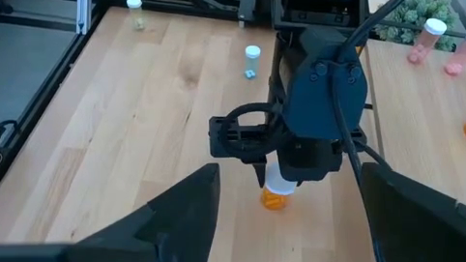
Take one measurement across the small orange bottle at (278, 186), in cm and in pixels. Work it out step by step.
Physical span ≈ 3.9 cm
Endpoints: (265, 184), (294, 190)
Span in pixels = √((294 - 265)² + (190 - 184)²) = 30 px
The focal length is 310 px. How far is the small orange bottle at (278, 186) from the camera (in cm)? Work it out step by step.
Distance from the camera = focal length · physical span / span in pixels = 310 · 3.9 / 30 = 40.3 cm
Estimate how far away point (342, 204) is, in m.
0.461
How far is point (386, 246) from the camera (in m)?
0.092
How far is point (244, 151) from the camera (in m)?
0.333
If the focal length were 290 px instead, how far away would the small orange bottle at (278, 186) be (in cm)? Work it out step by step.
Distance from the camera = focal length · physical span / span in pixels = 290 · 3.9 / 30 = 37.7 cm
